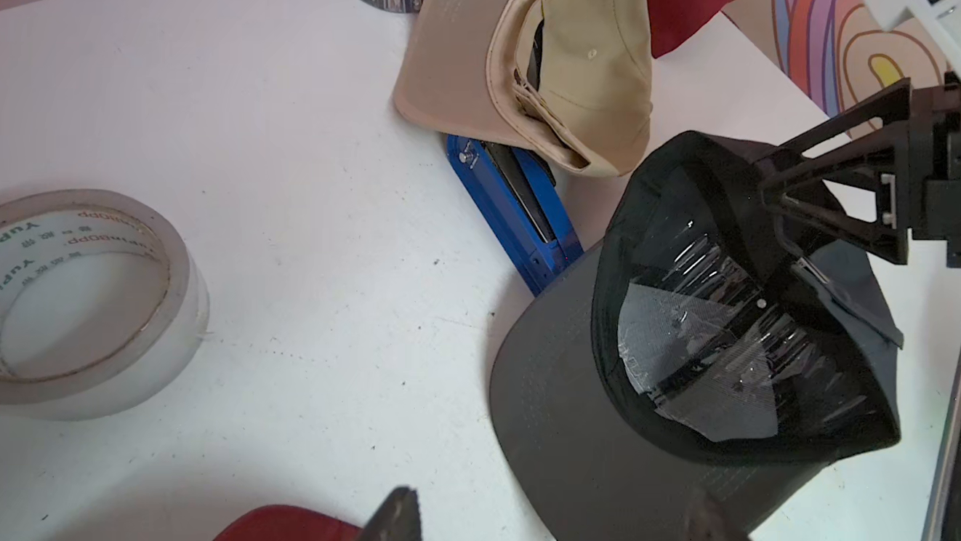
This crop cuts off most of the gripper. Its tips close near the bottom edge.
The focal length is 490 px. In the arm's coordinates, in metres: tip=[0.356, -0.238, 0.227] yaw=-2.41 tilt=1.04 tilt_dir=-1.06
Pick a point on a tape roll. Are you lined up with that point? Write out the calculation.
Tape roll: at (28, 238)
Going straight down, the gripper lands at: (410, 535)
Gap right in the picture ≈ -0.202 m
Gap up in the picture ≈ 0.115 m
Picture right, in the arm's axes = (cos(yaw), sin(yaw)) = (cos(-2.41), sin(-2.41)) = (-0.744, -0.668)
Picture up, in the arm's axes = (-sin(yaw), cos(yaw)) = (0.668, -0.744)
Move = gap right · picture right + gap up · picture up = -0.202 · (-0.744, -0.668) + 0.115 · (0.668, -0.744) = (0.227, 0.049) m
Target = tip + move = (0.356, -0.238) + (0.227, 0.049) = (0.583, -0.189) m
Length of the move = √(0.227² + 0.049²) = 0.232 m
Lined up (within 0.02 m)? 0.232 ≥ 0.02, so no
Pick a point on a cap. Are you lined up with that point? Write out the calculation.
Cap: at (527, 59)
Going straight down, the gripper lands at: (410, 535)
Gap right in the picture ≈ 0.041 m
Gap up in the picture ≈ 0.303 m
Picture right, in the arm's axes = (cos(yaw), sin(yaw)) = (cos(-2.41), sin(-2.41)) = (-0.744, -0.668)
Picture up, in the arm's axes = (-sin(yaw), cos(yaw)) = (0.668, -0.744)
Move = gap right · picture right + gap up · picture up = 0.041 · (-0.744, -0.668) + 0.303 · (0.668, -0.744) = (0.172, -0.253) m
Target = tip + move = (0.356, -0.238) + (0.172, -0.253) = (0.528, -0.491) m
Length of the move = √(0.172² + (-0.253)²) = 0.306 m
Lined up (within 0.02 m)? 0.306 ≥ 0.02, so no
